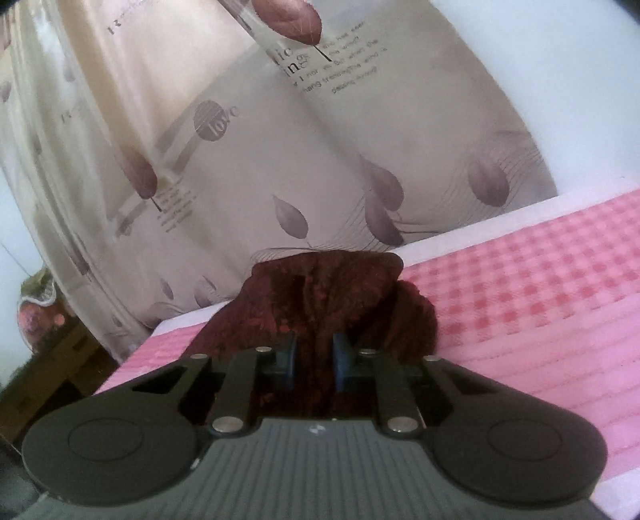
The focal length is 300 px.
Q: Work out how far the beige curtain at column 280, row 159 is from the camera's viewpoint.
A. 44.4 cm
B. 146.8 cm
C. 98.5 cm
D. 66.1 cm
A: A. 44.4 cm
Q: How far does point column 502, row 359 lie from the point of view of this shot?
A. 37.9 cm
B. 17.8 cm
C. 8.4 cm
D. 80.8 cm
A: B. 17.8 cm
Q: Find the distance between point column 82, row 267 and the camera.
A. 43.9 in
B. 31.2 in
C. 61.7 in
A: B. 31.2 in
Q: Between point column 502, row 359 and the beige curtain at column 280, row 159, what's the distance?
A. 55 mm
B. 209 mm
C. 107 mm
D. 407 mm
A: D. 407 mm
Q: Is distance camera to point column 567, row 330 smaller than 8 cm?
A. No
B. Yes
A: A. No
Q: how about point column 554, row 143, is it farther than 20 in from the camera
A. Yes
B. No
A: B. No
